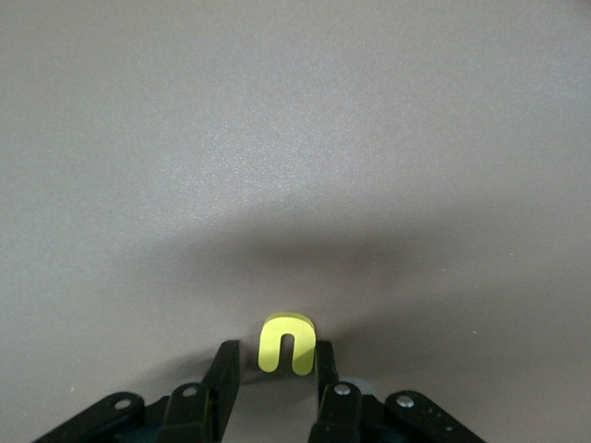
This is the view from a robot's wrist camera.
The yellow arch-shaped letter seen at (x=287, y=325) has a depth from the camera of 145 mm.
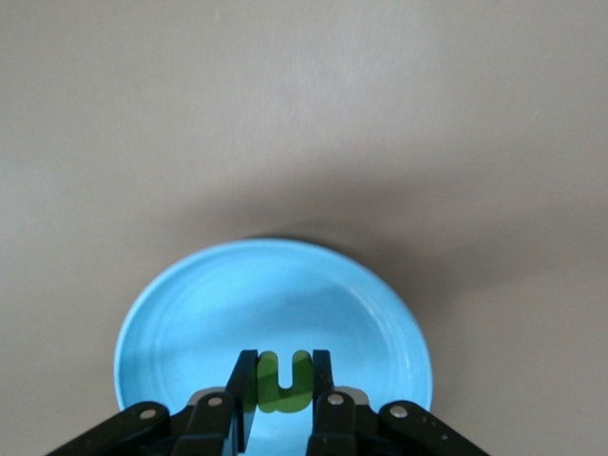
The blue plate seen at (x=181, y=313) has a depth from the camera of 239 mm.
